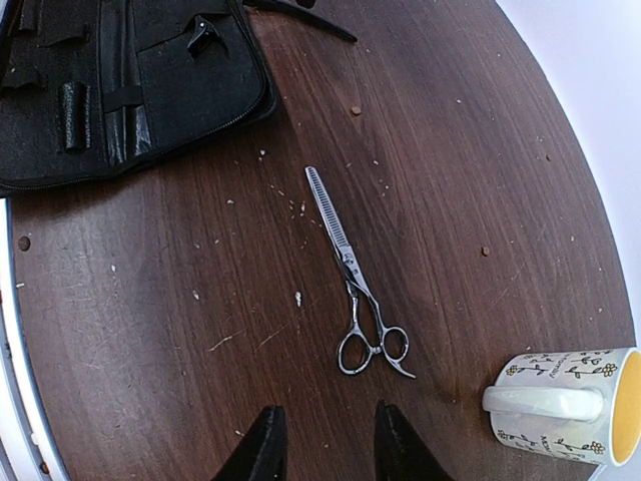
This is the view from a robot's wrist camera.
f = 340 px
Please report the distance between the lens and the spot at (72, 301).
A. 0.163 m B. 0.076 m
Answer: A
Farther one, the spot at (381, 230) or the spot at (516, 197)?
A. the spot at (381, 230) B. the spot at (516, 197)
Answer: B
What distance separates the spot at (72, 301) from the spot at (420, 367)?
A. 0.239 m B. 0.120 m
Answer: A
